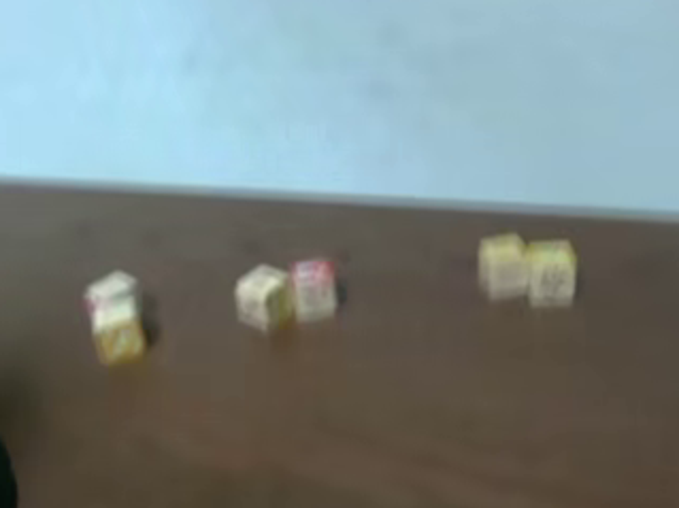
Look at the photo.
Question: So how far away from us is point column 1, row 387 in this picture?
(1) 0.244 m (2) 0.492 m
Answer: 2

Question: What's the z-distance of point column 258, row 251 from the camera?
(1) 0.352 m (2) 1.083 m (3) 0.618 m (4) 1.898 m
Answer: 3

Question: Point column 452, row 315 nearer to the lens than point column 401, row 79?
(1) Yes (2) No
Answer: 1

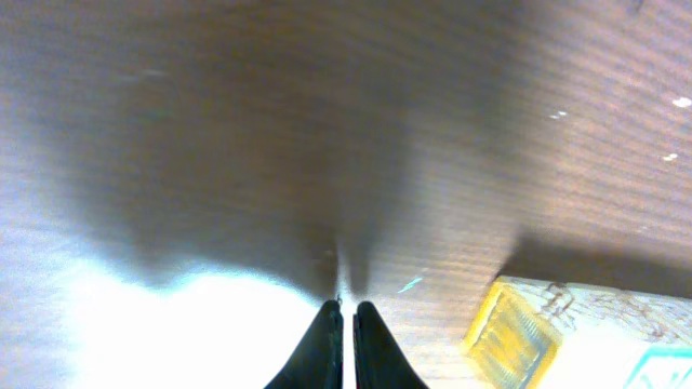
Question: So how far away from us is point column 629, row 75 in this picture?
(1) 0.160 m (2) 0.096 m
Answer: 2

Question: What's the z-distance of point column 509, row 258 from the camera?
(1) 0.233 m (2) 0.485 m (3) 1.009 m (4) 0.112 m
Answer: 4

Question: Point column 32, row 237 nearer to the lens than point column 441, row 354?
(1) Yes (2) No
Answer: 1

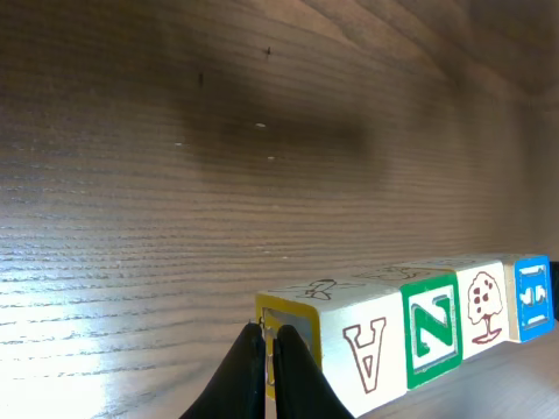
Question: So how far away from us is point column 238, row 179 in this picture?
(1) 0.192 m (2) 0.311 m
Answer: 1

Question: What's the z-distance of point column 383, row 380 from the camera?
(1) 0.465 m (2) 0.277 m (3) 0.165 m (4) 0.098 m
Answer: 4

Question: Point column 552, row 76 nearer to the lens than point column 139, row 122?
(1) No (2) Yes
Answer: 1

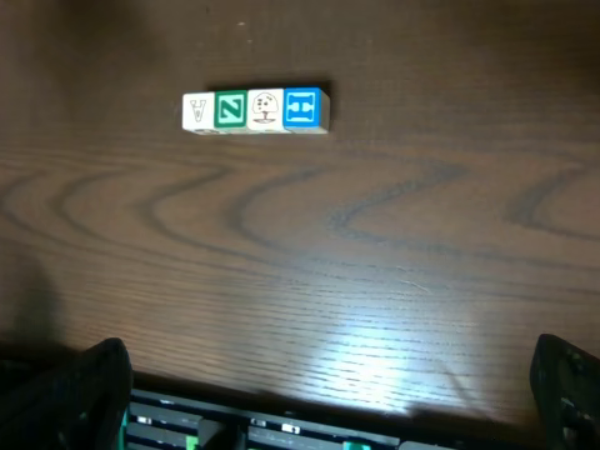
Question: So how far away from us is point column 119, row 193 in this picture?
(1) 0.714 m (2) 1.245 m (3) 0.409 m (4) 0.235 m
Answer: 3

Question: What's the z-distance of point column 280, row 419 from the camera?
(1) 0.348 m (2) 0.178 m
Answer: 1

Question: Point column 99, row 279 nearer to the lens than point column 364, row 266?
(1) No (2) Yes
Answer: 1

